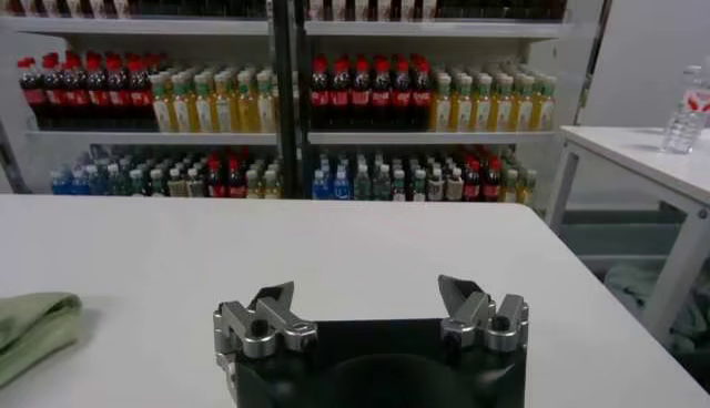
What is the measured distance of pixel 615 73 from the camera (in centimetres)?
176.7

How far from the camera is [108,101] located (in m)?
1.255

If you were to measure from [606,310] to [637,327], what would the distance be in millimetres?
30

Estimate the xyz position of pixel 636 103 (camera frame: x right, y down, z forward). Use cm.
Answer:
(139.6, -52.7, 183.4)

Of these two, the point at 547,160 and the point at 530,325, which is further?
the point at 547,160

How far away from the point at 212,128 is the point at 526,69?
46.99 inches

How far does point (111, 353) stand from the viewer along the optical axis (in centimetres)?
33.2

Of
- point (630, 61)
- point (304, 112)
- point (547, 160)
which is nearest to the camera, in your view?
point (304, 112)

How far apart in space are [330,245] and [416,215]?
160 mm

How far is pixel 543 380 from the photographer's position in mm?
315

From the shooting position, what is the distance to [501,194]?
1.398 meters

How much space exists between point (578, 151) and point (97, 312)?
1.212m

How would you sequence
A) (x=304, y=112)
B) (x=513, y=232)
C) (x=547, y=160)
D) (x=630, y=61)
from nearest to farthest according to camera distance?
1. (x=513, y=232)
2. (x=304, y=112)
3. (x=547, y=160)
4. (x=630, y=61)

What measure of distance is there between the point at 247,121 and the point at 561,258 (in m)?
1.115

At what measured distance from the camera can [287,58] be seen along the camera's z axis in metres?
1.109

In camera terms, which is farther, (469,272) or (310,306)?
(469,272)

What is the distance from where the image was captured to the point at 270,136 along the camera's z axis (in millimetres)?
1280

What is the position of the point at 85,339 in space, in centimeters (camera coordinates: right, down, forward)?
(-26.0, 12.5, 34.7)

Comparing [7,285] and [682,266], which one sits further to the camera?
[682,266]

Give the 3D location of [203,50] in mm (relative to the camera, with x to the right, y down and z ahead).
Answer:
(-620, -629, 1457)

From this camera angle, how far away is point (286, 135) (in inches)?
47.64

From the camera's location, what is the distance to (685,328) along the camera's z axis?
1.087 meters

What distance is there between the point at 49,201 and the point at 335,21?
92.8cm
